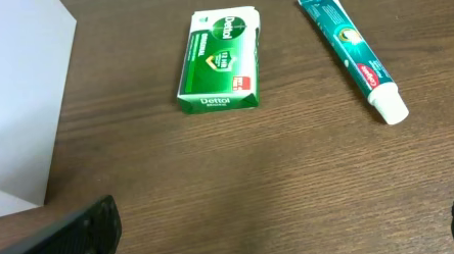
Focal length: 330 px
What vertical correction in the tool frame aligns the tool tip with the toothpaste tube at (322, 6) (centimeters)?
Up 1.9cm
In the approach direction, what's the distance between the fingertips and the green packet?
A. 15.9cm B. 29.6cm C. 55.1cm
A
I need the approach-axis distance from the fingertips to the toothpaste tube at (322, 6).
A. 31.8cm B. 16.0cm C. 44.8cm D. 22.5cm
D
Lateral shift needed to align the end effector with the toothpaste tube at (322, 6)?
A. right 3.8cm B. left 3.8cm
A
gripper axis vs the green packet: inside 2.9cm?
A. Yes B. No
B
